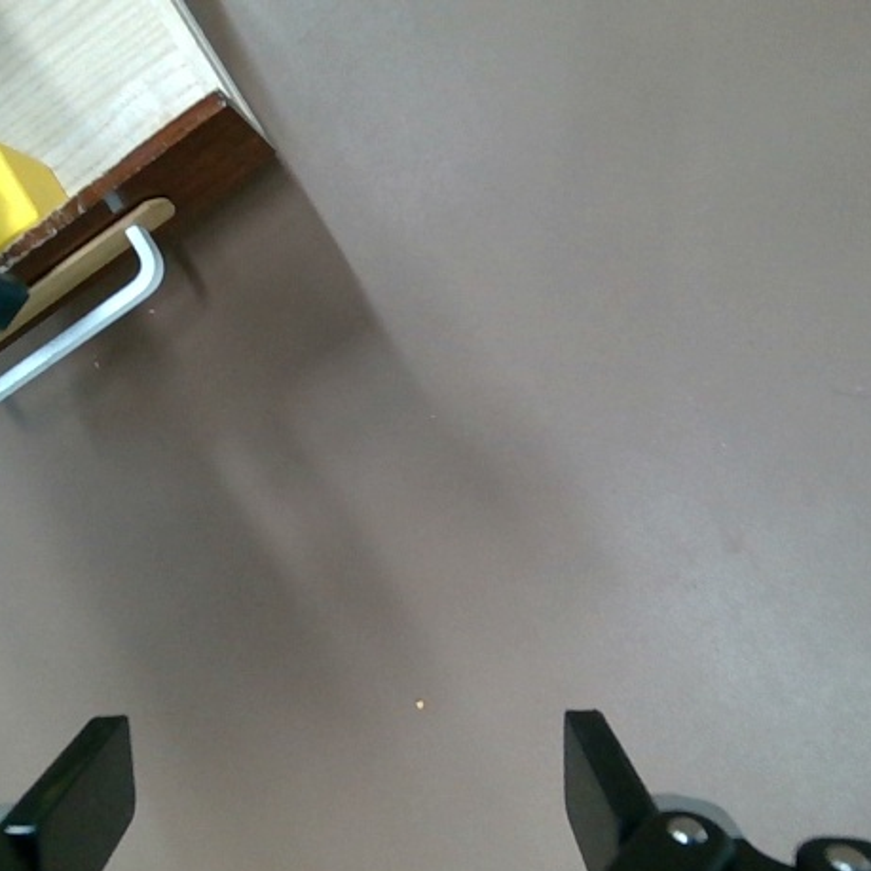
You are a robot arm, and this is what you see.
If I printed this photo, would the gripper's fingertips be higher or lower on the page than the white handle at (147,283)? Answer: lower
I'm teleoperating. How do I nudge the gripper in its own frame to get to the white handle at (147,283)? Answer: 11.7 centimeters to the left, 12.5 centimeters up, 23.5 centimeters forward
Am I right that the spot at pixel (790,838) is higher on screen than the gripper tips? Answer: no
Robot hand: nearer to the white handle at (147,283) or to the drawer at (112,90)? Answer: the white handle
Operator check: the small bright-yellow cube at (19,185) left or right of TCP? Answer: left
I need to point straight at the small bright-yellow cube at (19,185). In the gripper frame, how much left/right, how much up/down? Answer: 18.0 centimeters to the left, 17.4 centimeters up
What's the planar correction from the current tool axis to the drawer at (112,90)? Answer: 14.6 centimeters to the left, 23.6 centimeters up
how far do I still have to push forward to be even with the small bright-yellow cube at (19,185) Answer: 23.3 centimeters
